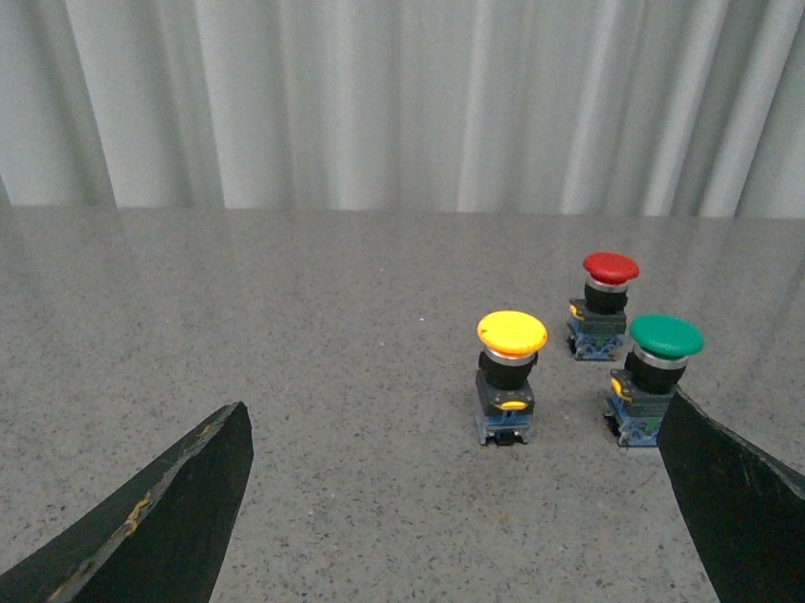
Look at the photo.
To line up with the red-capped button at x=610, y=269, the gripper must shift right.
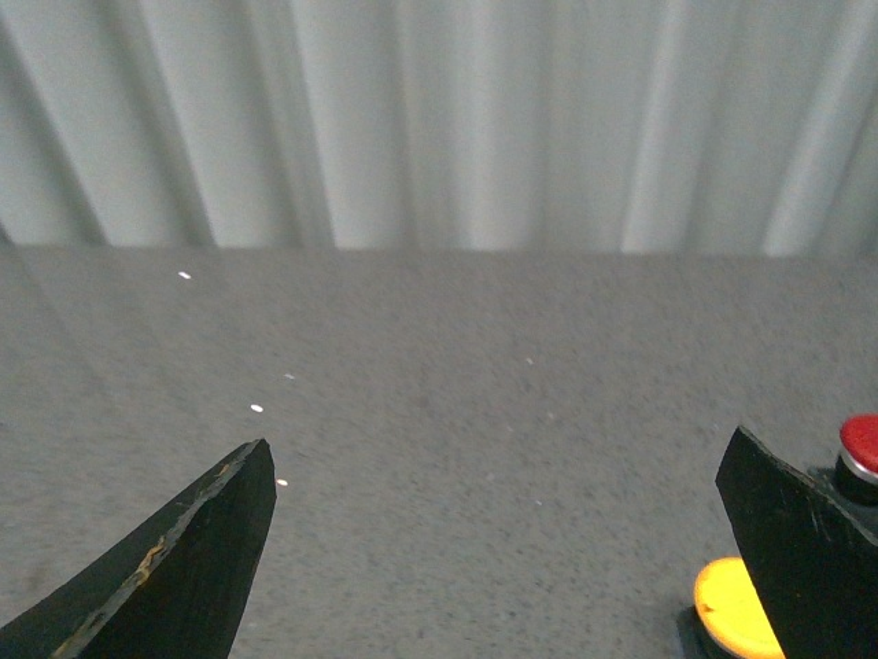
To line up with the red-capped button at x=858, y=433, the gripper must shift right.
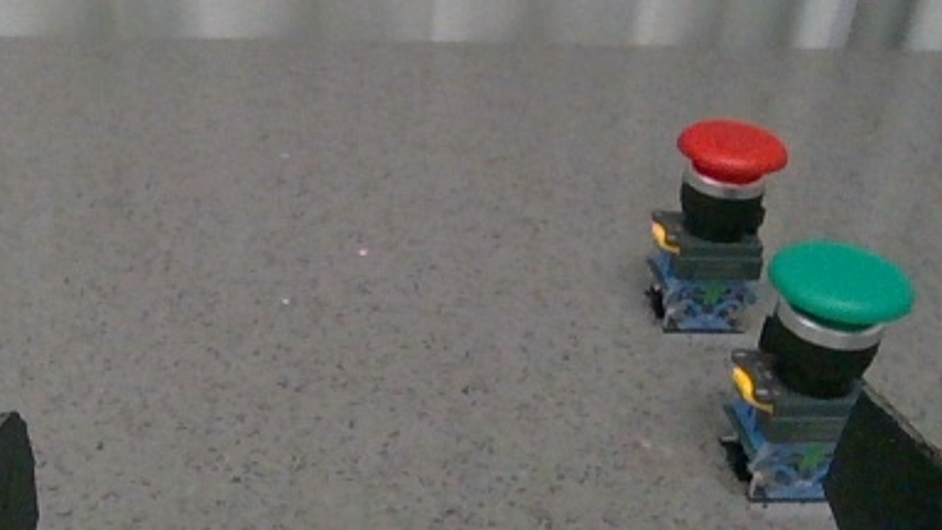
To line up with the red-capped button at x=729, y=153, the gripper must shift right.
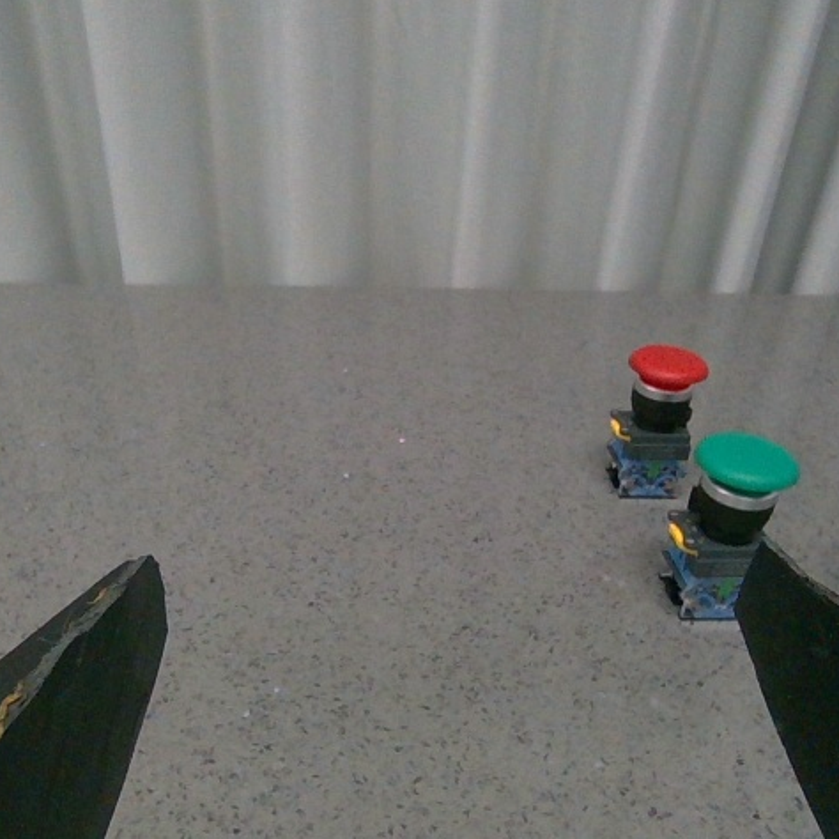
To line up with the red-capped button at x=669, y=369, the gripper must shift right.
